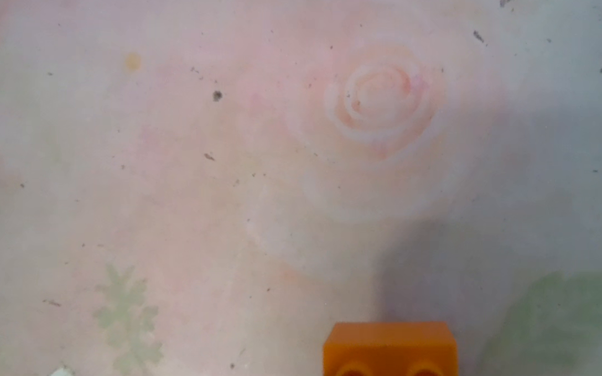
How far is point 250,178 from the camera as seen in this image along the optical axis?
13.7 centimetres

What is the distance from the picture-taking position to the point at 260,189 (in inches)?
5.36

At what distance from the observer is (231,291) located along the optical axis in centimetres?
13.7

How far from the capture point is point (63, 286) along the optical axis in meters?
0.151

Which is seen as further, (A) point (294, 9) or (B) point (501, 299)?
(A) point (294, 9)

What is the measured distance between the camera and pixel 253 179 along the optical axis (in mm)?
137

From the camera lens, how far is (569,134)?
11.1cm

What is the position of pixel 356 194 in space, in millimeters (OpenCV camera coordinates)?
(20, 2, 128)

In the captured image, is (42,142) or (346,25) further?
(42,142)

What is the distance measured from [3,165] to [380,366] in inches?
5.95

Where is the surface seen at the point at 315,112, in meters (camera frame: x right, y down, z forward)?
(0.006, -0.025, 0.133)

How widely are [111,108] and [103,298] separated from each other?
0.062m

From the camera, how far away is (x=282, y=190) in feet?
0.440

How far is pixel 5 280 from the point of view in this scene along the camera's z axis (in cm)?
15.7

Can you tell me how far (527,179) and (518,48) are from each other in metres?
0.043

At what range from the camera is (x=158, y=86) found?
0.147m

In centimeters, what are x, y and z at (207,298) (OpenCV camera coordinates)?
(-3.0, 3.6, 13.9)

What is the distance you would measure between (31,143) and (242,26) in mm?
85

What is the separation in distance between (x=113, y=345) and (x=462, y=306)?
12.1 centimetres
